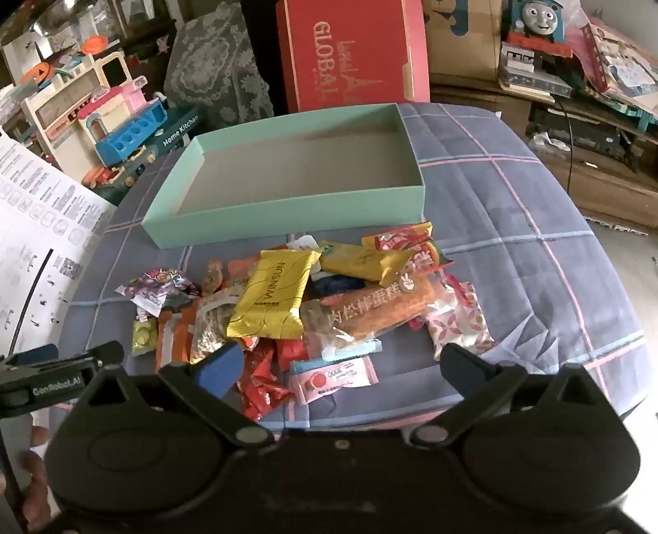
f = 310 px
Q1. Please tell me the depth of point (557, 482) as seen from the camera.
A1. Roughly 3.3 centimeters

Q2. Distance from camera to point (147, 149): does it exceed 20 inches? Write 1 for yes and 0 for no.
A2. 1

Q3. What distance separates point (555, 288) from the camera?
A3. Roughly 28.5 centimeters

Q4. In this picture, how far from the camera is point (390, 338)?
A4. Roughly 28.7 centimeters

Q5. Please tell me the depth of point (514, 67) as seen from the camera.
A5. Roughly 57.3 centimeters

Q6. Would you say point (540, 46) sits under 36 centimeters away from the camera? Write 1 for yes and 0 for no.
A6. 0

